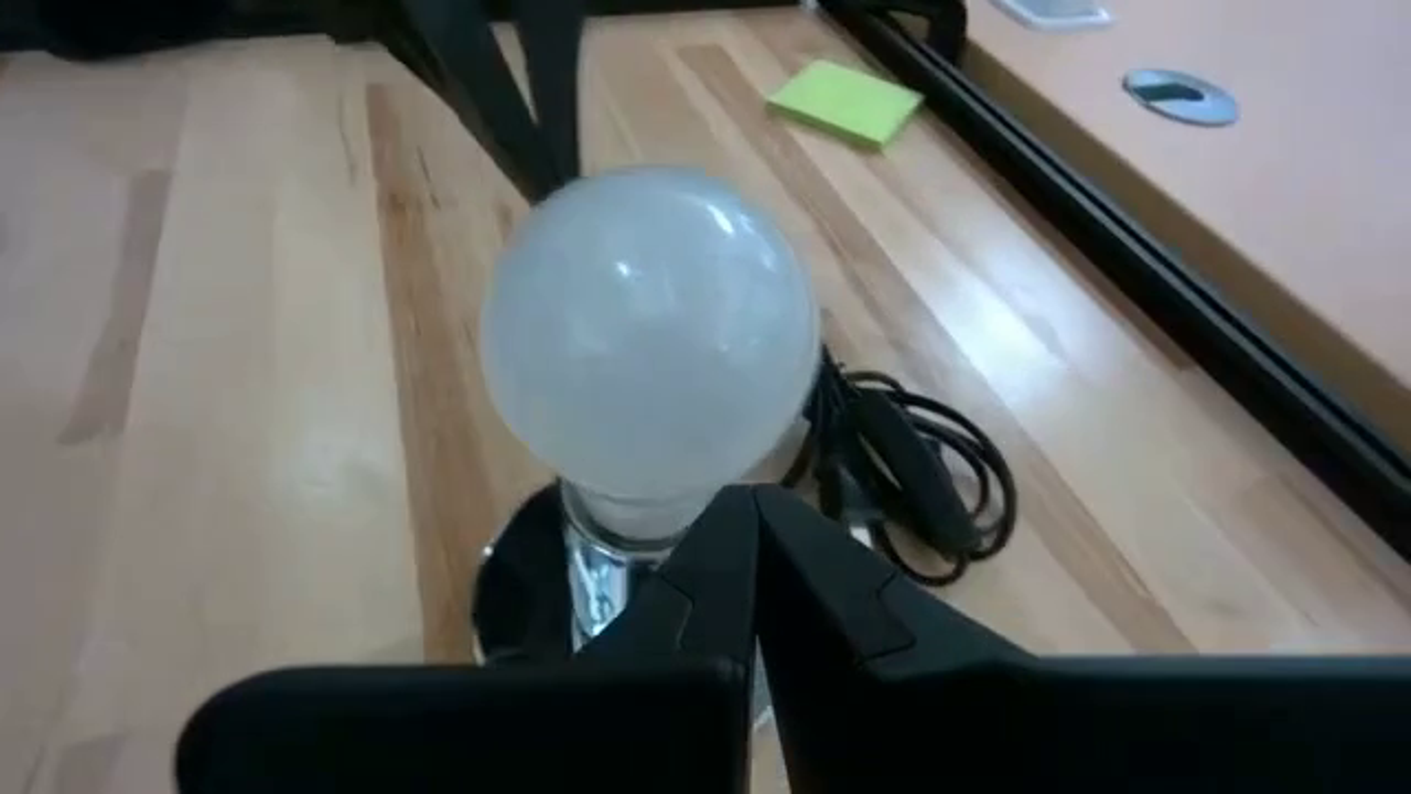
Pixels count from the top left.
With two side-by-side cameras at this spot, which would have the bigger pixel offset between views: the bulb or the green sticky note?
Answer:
The bulb
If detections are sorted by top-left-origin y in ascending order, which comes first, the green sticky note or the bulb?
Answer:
The green sticky note
